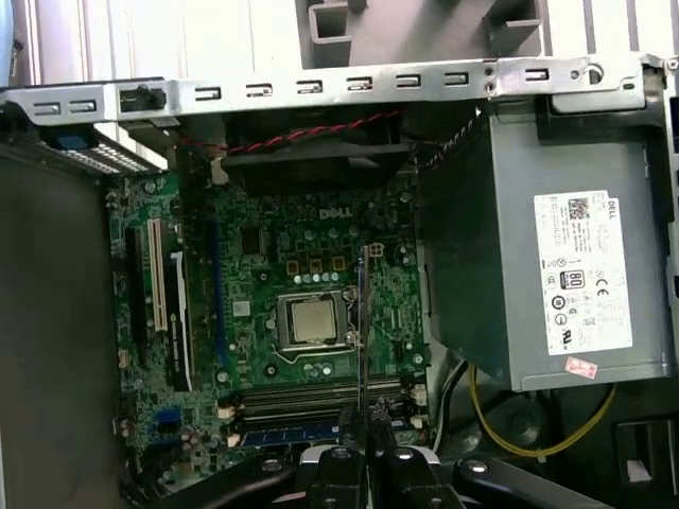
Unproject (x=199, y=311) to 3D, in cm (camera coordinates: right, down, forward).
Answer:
(-9.3, 3.4, 28.2)

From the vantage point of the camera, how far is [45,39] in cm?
34.5

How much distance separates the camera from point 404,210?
344 mm

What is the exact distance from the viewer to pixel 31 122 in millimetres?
182

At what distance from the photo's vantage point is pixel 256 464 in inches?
4.23

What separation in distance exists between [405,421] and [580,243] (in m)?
0.19

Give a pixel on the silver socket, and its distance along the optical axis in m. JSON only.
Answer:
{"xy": [310, 321], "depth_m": 0.333}

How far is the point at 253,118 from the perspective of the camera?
0.624ft

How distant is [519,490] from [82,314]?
0.30 m

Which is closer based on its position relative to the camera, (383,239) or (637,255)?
(637,255)

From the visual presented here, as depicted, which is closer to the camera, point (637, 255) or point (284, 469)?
point (284, 469)

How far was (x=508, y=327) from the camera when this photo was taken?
0.663 ft

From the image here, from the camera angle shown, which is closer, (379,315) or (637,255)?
(637,255)

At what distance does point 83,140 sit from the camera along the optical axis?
0.21m

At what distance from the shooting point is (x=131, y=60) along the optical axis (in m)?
0.35

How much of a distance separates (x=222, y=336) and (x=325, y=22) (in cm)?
25.7

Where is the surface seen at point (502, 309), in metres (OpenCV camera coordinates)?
(0.081, 0.024, 0.206)

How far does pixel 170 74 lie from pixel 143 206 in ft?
0.38
